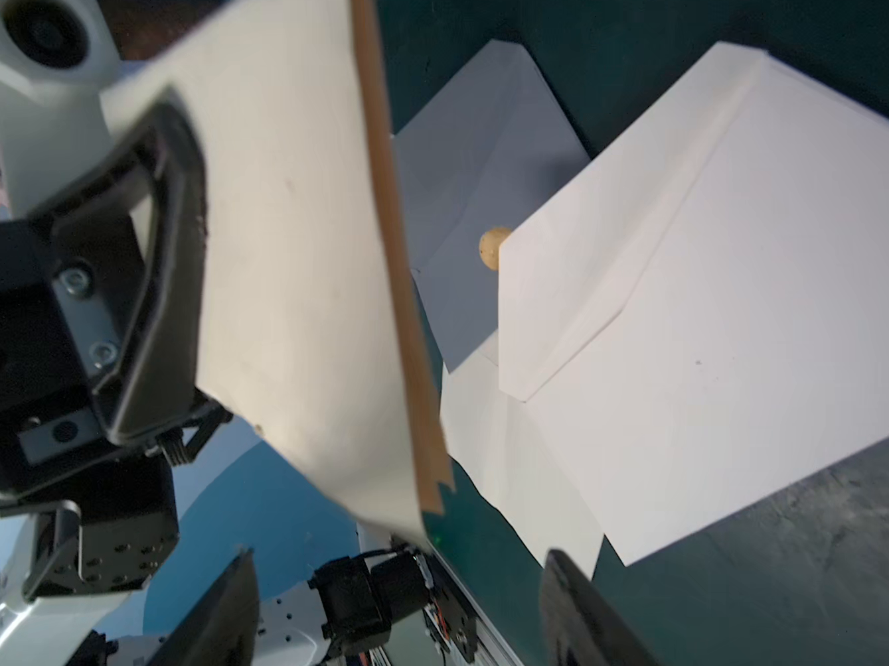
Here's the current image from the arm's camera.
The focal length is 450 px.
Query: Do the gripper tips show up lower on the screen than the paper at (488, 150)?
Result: yes
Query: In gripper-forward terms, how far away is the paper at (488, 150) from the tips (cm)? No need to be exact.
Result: about 25 centimeters
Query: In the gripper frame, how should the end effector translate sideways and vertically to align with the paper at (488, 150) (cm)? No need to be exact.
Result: right: 6 centimeters and up: 6 centimeters
